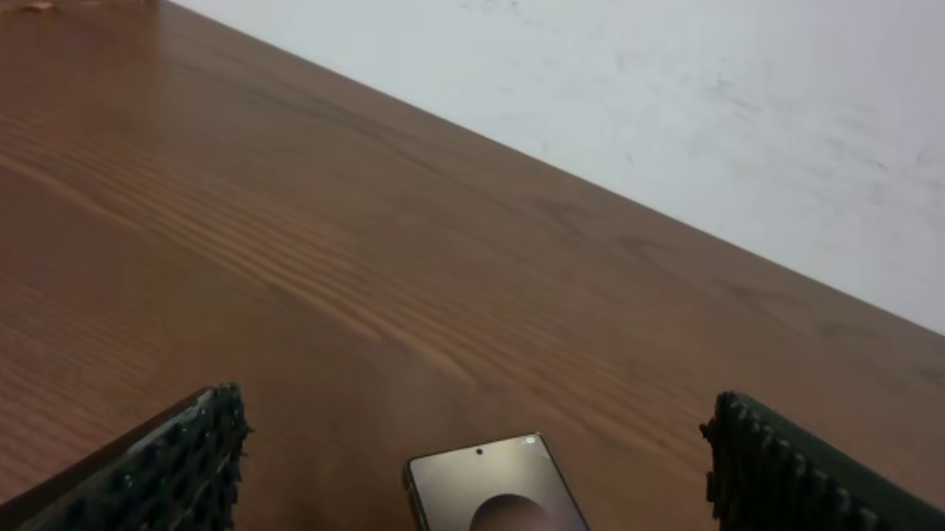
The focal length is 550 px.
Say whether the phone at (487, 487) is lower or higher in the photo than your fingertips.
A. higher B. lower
B. lower
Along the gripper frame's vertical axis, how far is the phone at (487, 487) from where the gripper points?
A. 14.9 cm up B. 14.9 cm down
B. 14.9 cm down
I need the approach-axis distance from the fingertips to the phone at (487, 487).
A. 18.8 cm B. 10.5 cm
B. 10.5 cm
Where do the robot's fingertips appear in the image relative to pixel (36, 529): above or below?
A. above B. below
A. above
